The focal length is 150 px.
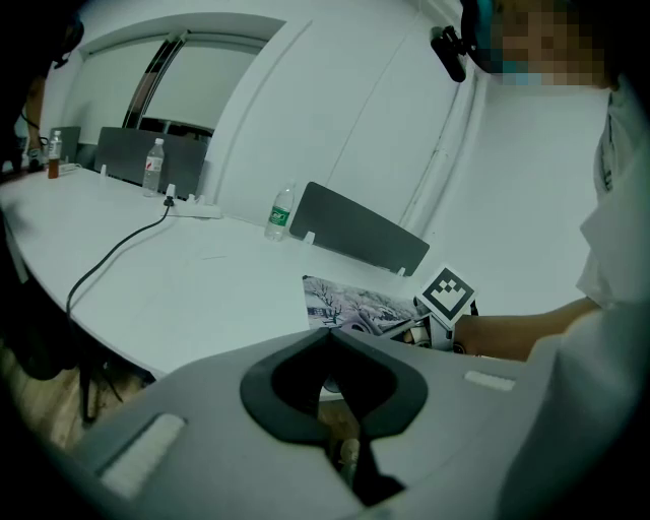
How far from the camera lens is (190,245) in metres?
0.297

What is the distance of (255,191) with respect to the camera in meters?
0.636

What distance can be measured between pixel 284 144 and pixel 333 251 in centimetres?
54.6

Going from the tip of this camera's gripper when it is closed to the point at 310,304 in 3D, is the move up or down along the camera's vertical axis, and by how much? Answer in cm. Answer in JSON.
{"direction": "down", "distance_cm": 5.2}

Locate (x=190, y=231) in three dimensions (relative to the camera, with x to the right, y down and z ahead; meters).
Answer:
(-0.385, -0.070, 0.344)

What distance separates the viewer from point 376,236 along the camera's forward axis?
0.736 meters

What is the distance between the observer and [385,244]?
30.30 inches

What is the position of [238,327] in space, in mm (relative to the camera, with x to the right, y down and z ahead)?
(-132, 107, 196)

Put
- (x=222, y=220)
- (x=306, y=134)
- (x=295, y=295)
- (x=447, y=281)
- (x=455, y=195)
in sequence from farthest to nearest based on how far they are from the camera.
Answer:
(x=455, y=195)
(x=306, y=134)
(x=222, y=220)
(x=295, y=295)
(x=447, y=281)

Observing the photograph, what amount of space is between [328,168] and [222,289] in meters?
0.670

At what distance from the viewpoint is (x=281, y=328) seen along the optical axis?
0.763 ft

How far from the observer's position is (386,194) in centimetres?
79.1

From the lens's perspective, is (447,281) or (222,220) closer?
(447,281)

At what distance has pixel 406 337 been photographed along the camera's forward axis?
19.2 centimetres

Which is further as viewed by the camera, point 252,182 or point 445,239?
point 445,239

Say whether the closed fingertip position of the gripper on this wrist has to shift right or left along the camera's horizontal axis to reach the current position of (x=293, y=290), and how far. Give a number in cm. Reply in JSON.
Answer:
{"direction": "left", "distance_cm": 8.6}

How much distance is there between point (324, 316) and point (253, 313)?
0.141 metres

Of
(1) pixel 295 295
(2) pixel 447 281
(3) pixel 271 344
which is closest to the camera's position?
(3) pixel 271 344

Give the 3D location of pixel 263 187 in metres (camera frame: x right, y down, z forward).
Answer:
(-0.292, -0.314, 0.638)

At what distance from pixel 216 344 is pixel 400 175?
39.26 inches

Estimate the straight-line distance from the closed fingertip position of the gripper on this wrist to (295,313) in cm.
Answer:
19.1

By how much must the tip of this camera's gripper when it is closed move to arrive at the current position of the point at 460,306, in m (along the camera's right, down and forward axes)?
(0.161, 0.011, 0.043)

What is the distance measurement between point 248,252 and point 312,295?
214mm

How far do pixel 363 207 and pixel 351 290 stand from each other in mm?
389

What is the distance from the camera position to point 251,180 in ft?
2.003

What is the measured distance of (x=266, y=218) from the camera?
702 millimetres

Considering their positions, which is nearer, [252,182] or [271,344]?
[271,344]
